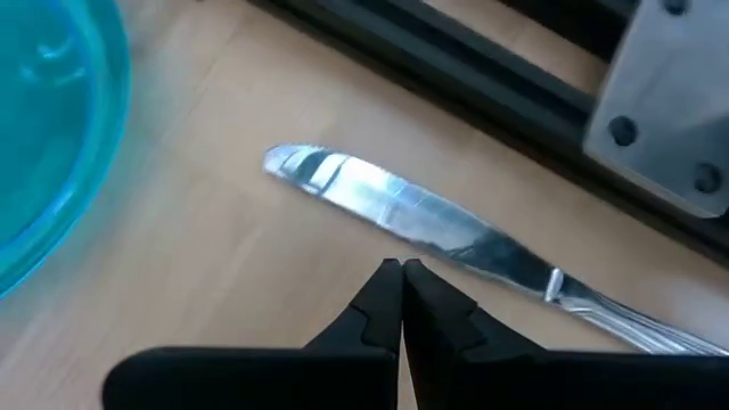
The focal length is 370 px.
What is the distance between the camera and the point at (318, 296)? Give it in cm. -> Seen from the camera, the point at (318, 296) lies at a depth of 12.2 centimetres.
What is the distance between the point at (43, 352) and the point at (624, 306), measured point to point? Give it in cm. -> Measured point to point, the point at (43, 352) and the point at (624, 306) are 19.2 centimetres apart.
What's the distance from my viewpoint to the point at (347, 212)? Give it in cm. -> The point at (347, 212) lies at roughly 12.8 centimetres from the camera.
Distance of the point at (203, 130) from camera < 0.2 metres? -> Yes
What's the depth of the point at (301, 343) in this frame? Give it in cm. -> The camera is separated from the point at (301, 343) by 11.9 centimetres.
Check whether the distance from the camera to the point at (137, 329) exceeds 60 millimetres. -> Yes
